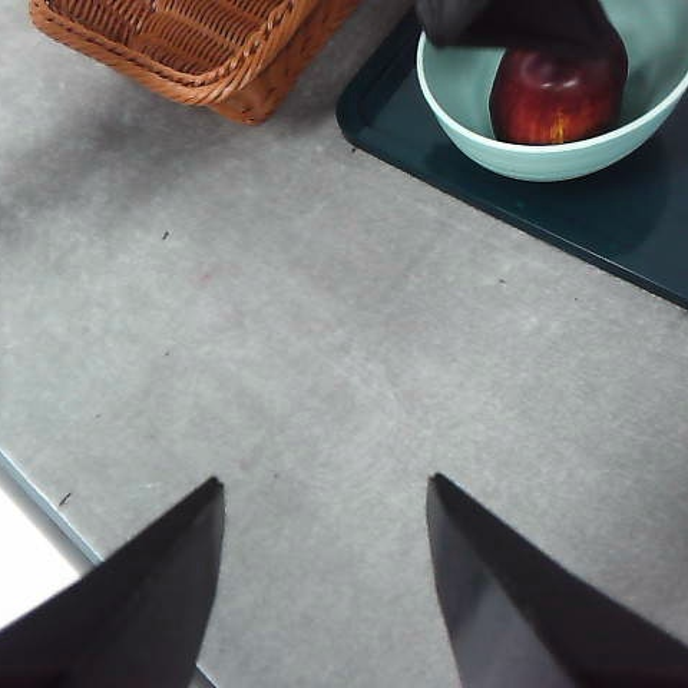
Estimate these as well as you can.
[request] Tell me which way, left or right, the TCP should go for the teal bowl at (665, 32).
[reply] Right.
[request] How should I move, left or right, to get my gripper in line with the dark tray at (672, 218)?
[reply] Right.
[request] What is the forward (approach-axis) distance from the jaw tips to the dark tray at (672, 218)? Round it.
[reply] 19 centimetres.
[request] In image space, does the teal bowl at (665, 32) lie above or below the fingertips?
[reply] Above.
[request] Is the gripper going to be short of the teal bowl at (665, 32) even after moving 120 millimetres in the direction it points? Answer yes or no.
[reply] Yes.
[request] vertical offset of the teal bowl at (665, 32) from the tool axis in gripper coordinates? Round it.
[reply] Up 10 centimetres.
